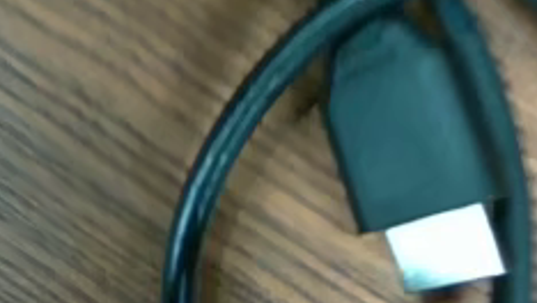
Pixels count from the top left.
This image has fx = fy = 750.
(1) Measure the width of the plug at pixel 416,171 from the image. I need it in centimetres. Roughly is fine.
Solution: Approx. 2cm
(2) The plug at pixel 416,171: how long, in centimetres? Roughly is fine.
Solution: Approx. 4cm
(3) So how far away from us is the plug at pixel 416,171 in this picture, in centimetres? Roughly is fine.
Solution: Approx. 11cm
